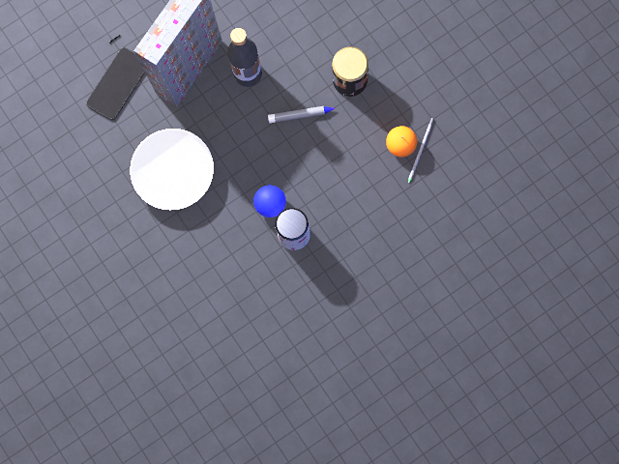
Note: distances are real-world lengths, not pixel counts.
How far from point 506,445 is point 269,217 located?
666mm

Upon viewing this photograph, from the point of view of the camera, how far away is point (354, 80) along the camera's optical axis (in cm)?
234.9

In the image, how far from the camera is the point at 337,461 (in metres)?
2.31

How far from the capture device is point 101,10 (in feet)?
8.22

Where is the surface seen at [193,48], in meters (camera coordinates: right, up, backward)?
(-0.234, 0.370, -2.340)

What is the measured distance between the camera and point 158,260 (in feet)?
7.88

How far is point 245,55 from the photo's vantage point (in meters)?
2.30

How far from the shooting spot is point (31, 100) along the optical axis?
247.3cm

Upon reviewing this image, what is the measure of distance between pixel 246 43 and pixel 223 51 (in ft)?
0.73

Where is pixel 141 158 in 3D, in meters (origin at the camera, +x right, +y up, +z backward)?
(-0.350, 0.154, -2.418)

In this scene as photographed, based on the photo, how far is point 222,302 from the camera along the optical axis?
2.38 metres

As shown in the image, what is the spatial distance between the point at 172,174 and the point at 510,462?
0.91 m

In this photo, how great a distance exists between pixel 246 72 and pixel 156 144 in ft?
0.81

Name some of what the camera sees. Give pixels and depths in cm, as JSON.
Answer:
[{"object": "phone", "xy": [116, 84], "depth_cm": 246.5}, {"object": "bowl", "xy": [171, 169], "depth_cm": 243.2}]

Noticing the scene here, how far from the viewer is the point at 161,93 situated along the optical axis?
7.957 feet
